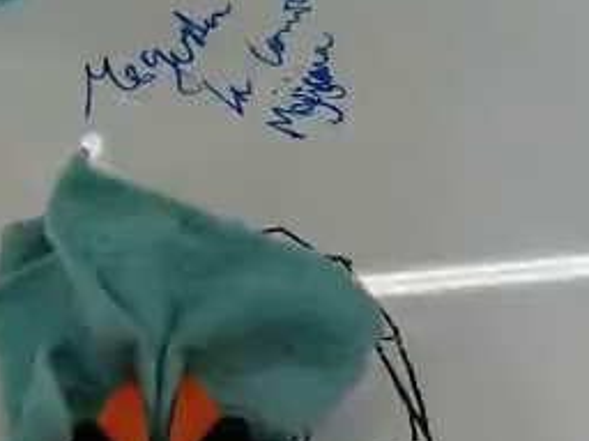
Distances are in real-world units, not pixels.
The straight-line distance between pixel x=362, y=426 and pixel x=472, y=148 is 6.1 inches.
The estimated depth of pixel x=210, y=423 from the camera is 5.5 inches.
Between pixel x=362, y=426 and pixel x=463, y=102, the one that lies farther from the camera is pixel x=463, y=102.
From where the picture was taken, pixel x=146, y=426 is about 5.4 inches away.
Taking pixel x=187, y=375 as the reference, pixel x=472, y=148 is farther away by 5.8 inches.
In camera coordinates, pixel x=412, y=40 has a depth of 13.6 inches.
